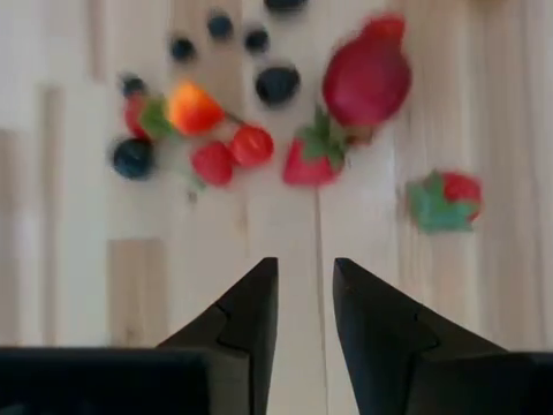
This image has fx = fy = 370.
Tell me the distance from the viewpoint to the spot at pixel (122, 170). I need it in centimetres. Depth: 22.1 centimetres.
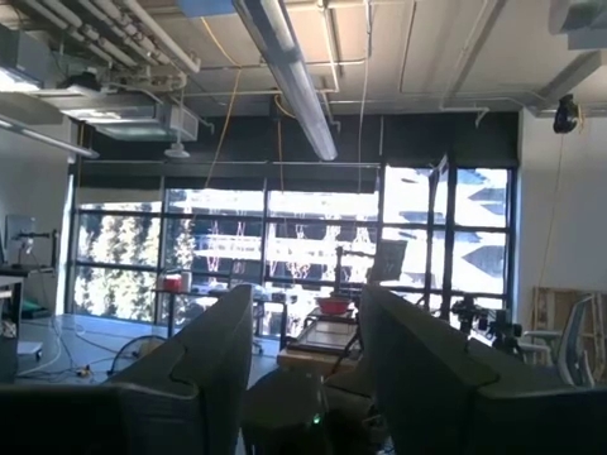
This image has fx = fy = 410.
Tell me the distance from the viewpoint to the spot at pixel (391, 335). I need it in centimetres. Depth: 8.6 centimetres.
